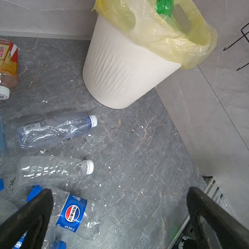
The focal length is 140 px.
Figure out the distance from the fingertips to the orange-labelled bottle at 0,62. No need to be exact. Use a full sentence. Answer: From the fingertips, the distance to the orange-labelled bottle at 0,62 comes to 15 in.
